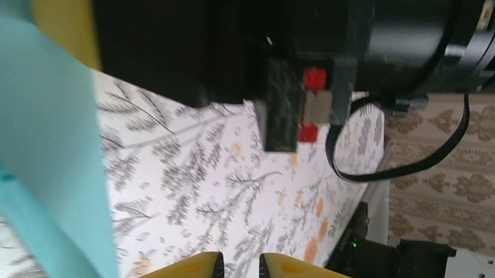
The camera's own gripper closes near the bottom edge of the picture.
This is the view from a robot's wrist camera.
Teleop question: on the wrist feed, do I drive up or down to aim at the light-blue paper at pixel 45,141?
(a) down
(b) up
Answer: (b) up
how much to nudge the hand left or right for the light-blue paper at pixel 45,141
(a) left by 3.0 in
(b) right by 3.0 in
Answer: (a) left by 3.0 in
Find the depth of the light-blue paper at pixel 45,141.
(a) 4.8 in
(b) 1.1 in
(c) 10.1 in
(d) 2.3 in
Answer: (a) 4.8 in
